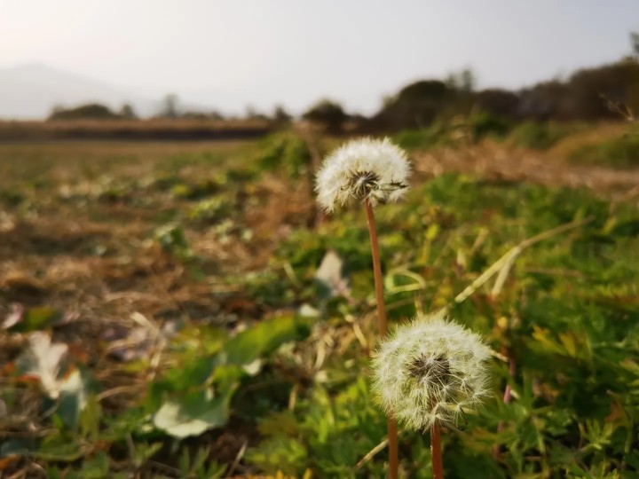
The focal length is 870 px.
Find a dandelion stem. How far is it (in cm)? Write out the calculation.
Position in the image: (436, 452)
Edge pixels: (434, 423), (438, 478)
Size in the image = sqrt((438 - 434)^2 + (478 - 423)^2) = 55 px
True size: about 2.0 cm
Depth = focal length * true size / size in the image = 870 * 2.0 / 55 = 31.6 cm
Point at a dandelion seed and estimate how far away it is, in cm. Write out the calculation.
Position in the image: (430, 372)
Edge pixels: (375, 392), (489, 351)
Size in the image = sqrt((489 - 375)^2 + (392 - 351)^2) = 121 px
True size: about 4.3 cm
Depth = focal length * true size / size in the image = 870 * 4.3 / 121 = 30.9 cm
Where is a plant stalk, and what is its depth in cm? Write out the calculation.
Position in the image: (383, 333)
Edge pixels: (367, 198), (394, 477)
Size in the image = sqrt((394 - 367)^2 + (477 - 198)^2) = 280 px
True size: about 11.3 cm
Depth = focal length * true size / size in the image = 870 * 11.3 / 280 = 35.1 cm
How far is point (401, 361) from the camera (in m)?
0.31
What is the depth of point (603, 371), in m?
0.41
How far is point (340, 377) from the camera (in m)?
0.51
